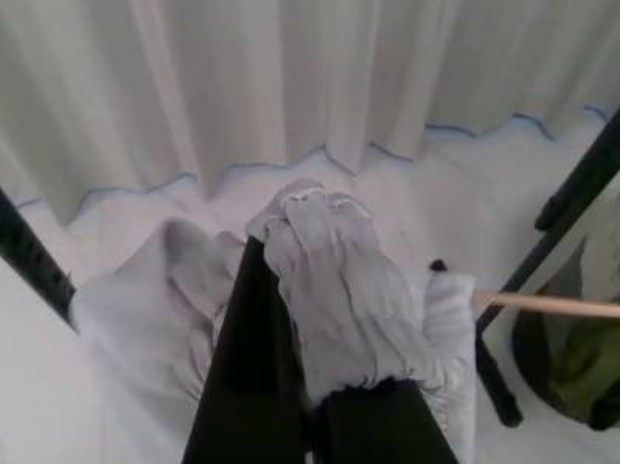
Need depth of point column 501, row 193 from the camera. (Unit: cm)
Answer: Approx. 147.7 centimetres
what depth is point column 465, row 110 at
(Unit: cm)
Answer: Approx. 152.0 centimetres
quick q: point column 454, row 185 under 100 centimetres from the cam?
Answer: No
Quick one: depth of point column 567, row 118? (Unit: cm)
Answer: Approx. 155.8 centimetres
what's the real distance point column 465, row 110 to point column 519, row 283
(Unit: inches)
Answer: Approx. 28.0 inches
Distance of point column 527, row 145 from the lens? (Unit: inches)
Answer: Approx. 62.5 inches
